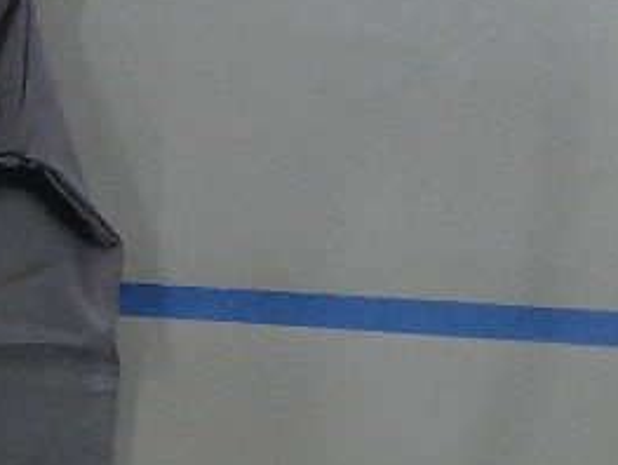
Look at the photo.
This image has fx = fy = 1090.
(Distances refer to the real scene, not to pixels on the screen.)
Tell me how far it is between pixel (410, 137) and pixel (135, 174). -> 7.9 cm
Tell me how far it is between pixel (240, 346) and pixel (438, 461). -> 6.4 cm
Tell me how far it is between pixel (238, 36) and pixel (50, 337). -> 10.3 cm
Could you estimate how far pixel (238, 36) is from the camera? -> 31.6 cm
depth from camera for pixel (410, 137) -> 31.4 cm
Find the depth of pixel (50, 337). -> 31.1 cm
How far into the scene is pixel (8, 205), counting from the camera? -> 31.3 cm
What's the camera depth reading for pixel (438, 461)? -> 31.0 cm
